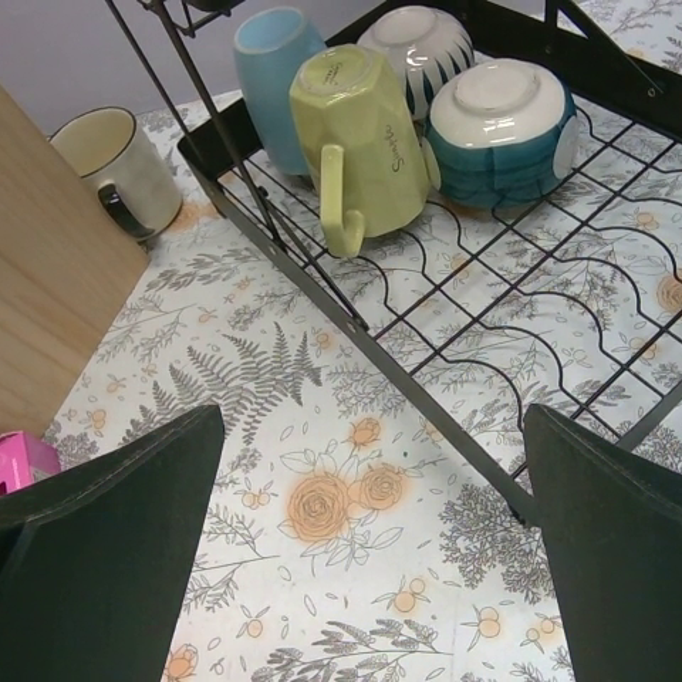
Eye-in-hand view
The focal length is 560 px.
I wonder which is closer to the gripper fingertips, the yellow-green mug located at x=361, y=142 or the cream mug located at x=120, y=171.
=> The yellow-green mug is the nearer one.
